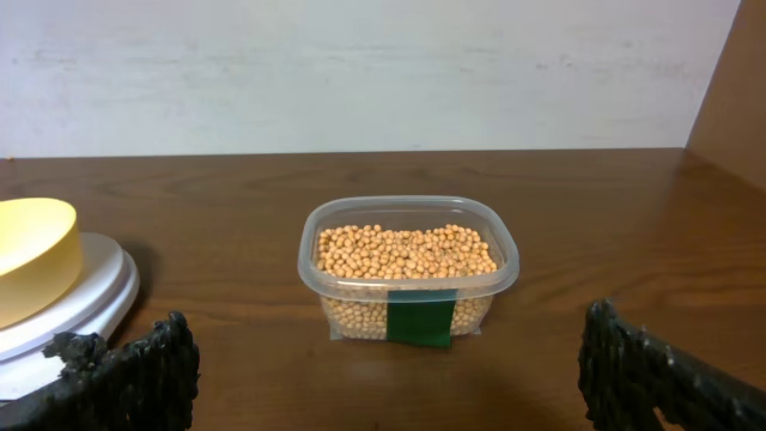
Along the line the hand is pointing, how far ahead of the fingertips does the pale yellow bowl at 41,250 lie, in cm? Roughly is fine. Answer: About 15 centimetres.
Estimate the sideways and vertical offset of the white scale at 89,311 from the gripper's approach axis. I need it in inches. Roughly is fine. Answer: 8 inches left, then 4 inches down.
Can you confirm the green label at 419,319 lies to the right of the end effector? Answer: Yes.
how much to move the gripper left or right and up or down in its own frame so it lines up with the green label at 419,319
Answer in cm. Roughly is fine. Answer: 3 centimetres right, then 11 centimetres down.
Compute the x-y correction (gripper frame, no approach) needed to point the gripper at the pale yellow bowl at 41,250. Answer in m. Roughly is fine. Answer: 0.23 metres left, then 0.06 metres down.
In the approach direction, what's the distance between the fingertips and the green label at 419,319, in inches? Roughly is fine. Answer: About 6 inches.
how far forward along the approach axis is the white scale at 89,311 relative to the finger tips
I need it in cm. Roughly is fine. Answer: About 15 centimetres.
